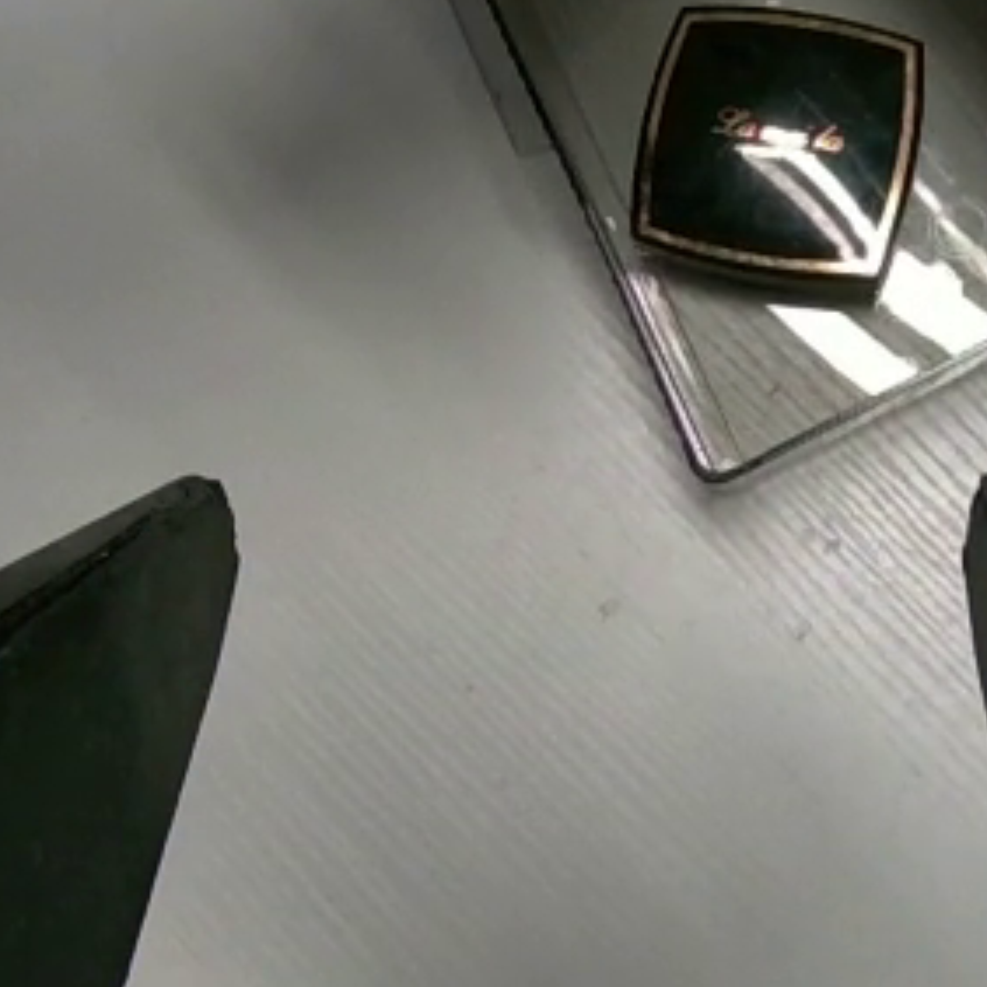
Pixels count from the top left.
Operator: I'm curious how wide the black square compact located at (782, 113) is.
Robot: 6.5 centimetres
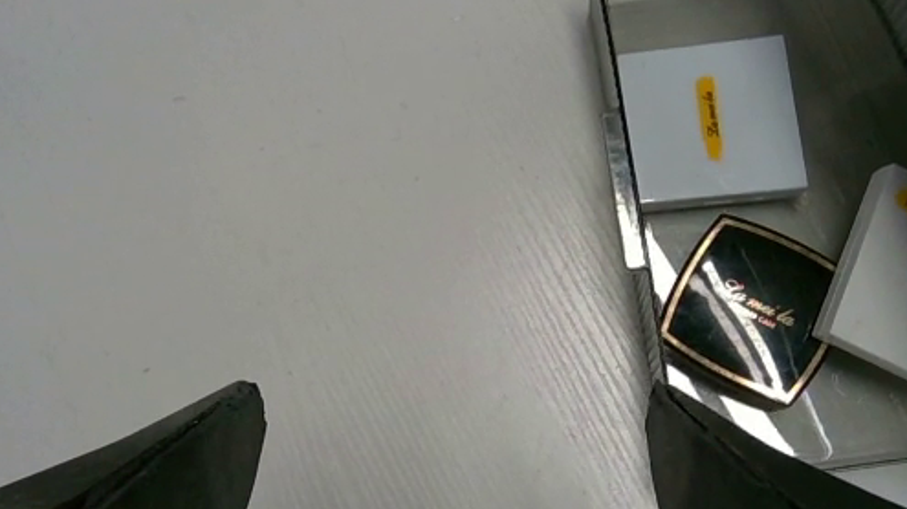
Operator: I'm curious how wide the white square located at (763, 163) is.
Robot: 7.4 centimetres
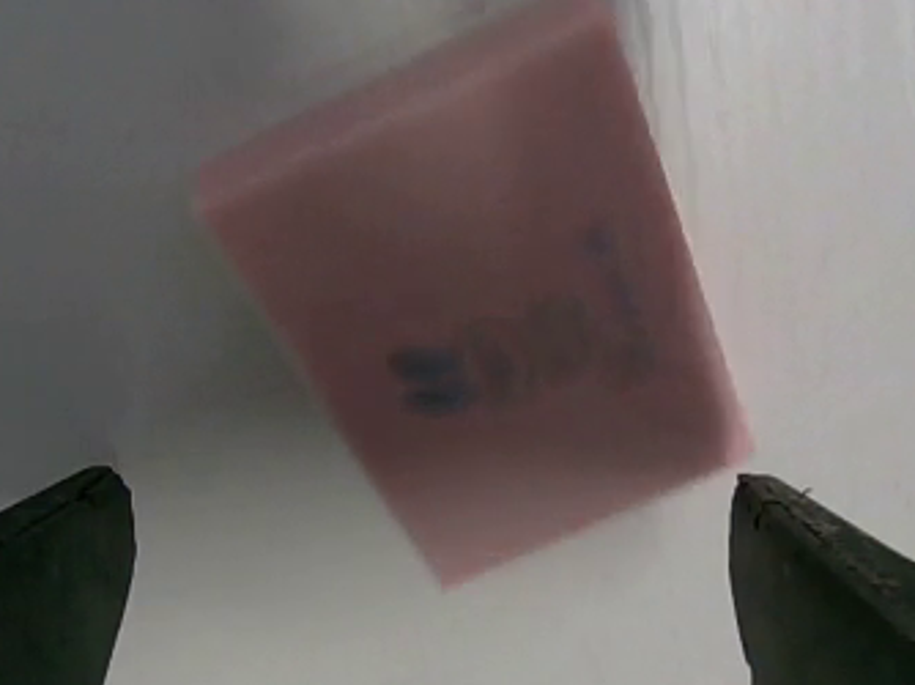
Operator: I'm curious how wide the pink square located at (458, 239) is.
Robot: 5.2 centimetres
